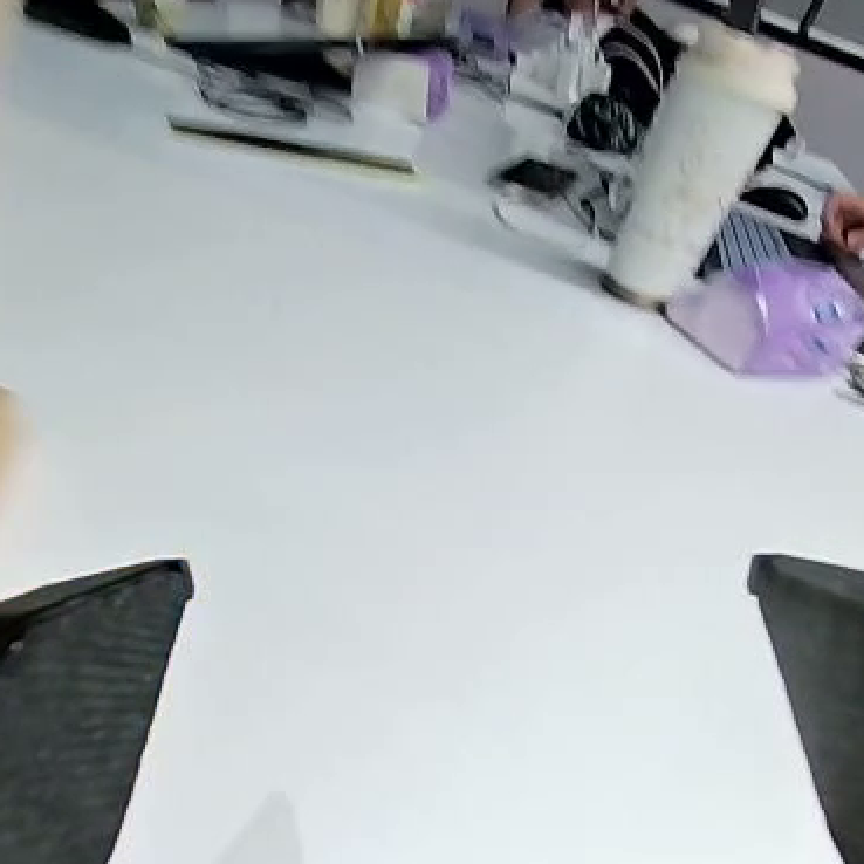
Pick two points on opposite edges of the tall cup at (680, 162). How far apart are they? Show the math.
Actual size ≈ 7.8 cm
Opposite edges: (641, 144), (741, 191)
Apparent size = √((741 − 641)² + (191 − 144)²) = 110 px
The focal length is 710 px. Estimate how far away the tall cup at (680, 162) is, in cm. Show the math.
Distance = focal length × actual size ÷ apparent size = 710 × 7.8 ÷ 110 = 50.3 cm
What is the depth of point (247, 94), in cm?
65.1
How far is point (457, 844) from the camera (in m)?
0.199
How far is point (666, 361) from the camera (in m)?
0.495
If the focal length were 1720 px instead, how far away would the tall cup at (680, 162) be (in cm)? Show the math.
Distance = focal length × actual size ÷ apparent size = 1720 × 7.8 ÷ 110 = 122.0 cm
